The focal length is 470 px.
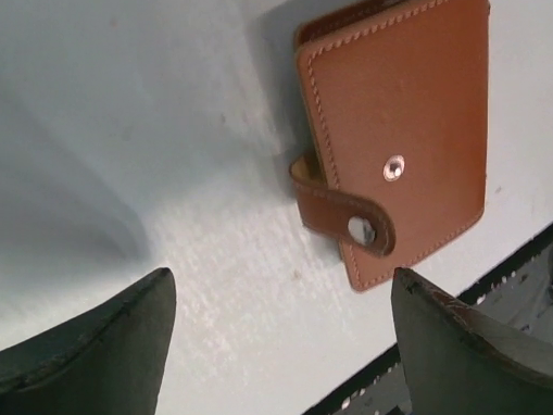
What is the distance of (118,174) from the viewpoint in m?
0.138

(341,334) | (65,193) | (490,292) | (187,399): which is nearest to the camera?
(65,193)

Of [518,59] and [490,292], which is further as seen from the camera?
[490,292]

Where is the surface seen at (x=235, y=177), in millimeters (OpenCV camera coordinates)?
(-14, -10, 157)

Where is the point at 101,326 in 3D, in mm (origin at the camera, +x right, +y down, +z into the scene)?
(-36, 24, 96)

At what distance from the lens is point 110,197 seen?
0.458 ft

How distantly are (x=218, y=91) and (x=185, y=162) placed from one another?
24mm

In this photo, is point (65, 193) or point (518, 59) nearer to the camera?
point (65, 193)

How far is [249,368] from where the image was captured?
0.668 ft

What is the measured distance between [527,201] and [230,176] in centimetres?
18.2

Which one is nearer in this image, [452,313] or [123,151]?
[452,313]

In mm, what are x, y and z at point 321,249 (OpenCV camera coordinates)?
(18, 17, 192)

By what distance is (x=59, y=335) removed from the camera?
0.299 ft

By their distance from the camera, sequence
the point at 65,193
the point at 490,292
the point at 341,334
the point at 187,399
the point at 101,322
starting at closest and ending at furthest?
1. the point at 101,322
2. the point at 65,193
3. the point at 187,399
4. the point at 341,334
5. the point at 490,292

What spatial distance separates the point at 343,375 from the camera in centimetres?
24.1

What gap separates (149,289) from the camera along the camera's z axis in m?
0.122

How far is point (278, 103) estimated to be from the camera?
153 mm

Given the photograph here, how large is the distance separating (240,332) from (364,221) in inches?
3.09

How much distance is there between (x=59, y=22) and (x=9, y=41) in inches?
0.48

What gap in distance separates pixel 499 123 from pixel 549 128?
4.1cm

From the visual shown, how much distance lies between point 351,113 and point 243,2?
0.149 ft

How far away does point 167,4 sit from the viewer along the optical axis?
0.124 m

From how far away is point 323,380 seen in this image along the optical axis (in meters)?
0.234
